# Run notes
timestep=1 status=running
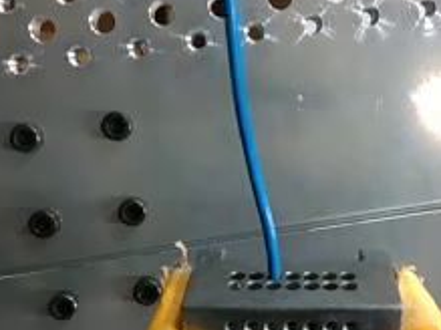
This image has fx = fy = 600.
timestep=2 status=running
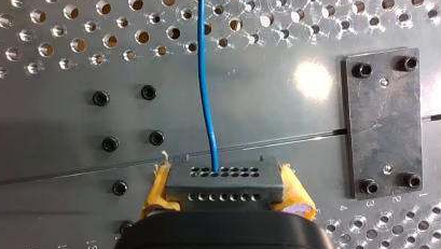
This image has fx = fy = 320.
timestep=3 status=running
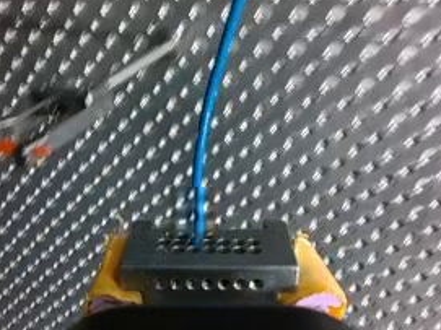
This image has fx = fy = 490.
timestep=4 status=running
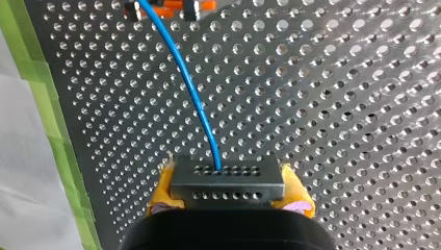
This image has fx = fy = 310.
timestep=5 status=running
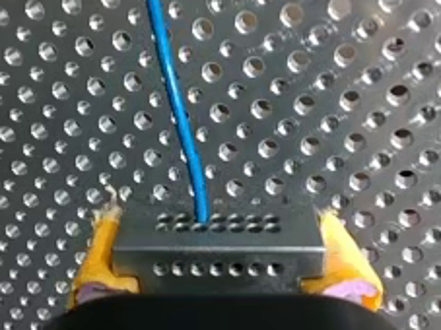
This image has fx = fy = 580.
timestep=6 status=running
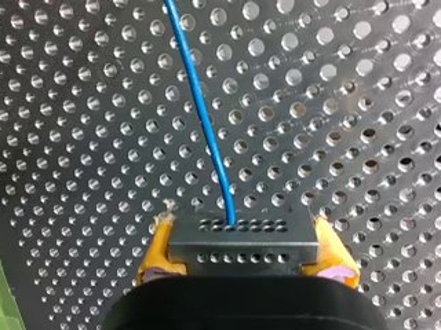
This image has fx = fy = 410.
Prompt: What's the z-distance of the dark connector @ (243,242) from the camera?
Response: about 112 millimetres

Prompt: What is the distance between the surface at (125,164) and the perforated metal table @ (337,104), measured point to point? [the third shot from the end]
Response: about 272 millimetres

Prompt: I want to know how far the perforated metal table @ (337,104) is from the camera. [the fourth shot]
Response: about 287 millimetres

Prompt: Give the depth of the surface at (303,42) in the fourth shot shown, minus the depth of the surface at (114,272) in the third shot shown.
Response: 150 millimetres

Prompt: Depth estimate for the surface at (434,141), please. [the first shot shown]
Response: about 215 millimetres

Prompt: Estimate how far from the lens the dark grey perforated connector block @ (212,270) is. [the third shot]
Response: about 110 millimetres

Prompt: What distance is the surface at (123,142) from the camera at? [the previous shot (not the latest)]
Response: about 296 millimetres

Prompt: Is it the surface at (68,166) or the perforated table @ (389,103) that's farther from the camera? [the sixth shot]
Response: the surface at (68,166)

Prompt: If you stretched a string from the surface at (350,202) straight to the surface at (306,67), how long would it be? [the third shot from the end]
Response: about 154 millimetres

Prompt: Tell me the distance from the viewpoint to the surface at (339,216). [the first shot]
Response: about 219 millimetres

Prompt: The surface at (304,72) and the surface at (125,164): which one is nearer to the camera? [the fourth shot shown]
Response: the surface at (304,72)

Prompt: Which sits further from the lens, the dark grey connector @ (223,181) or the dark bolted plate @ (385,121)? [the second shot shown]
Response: the dark bolted plate

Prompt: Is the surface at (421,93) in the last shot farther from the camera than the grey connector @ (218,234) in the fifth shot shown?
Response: yes

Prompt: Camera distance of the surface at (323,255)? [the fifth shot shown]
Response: about 113 millimetres

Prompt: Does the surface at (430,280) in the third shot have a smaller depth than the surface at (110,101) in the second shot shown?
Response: no

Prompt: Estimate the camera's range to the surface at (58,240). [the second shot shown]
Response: about 223 millimetres

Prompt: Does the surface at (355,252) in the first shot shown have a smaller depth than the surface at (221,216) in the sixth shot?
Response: no

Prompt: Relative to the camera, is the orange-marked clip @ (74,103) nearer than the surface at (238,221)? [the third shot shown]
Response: yes

